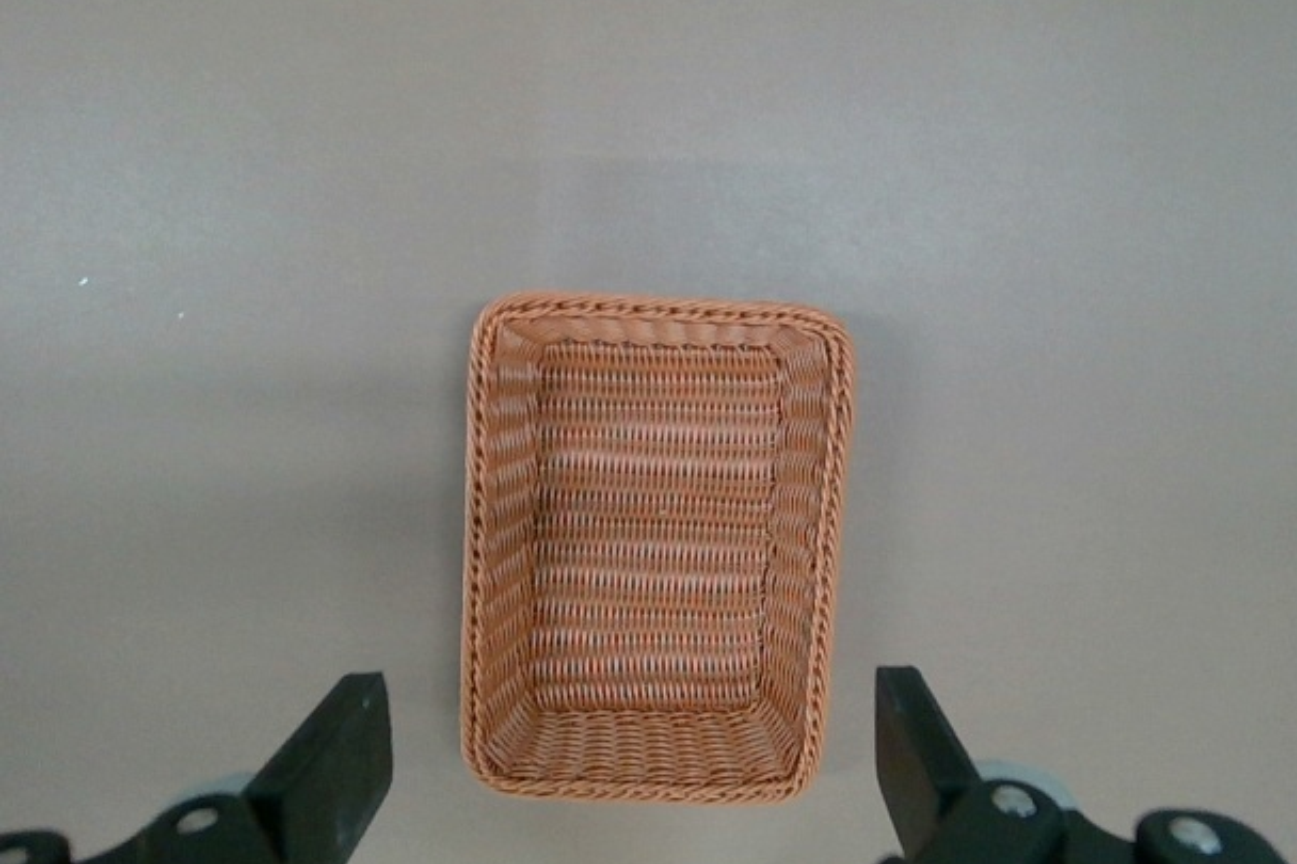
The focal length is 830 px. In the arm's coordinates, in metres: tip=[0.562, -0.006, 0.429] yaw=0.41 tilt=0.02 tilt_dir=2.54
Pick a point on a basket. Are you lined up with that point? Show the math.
Basket: at (662, 442)
Going straight down, the gripper lands at: (671, 406)
Gap right in the picture ≈ -0.007 m
Gap up in the picture ≈ -0.026 m
Picture right, in the arm's axes = (cos(yaw), sin(yaw)) = (cos(0.41), sin(0.41)) = (0.917, 0.399)
Picture up, in the arm's axes = (-sin(yaw), cos(yaw)) = (-0.399, 0.917)
Move = gap right × picture right + gap up × picture up = -0.007 × (0.917, 0.399) + (-0.026) × (-0.399, 0.917) = (0.004, -0.027) m
Target = tip + move = (0.562, -0.006) + (0.004, -0.027) = (0.566, -0.033) m
Length of the move = √(0.004² + (-0.027)²) = 0.027 m
Lined up (within 0.02 m)? 0.027 ≥ 0.02, so no
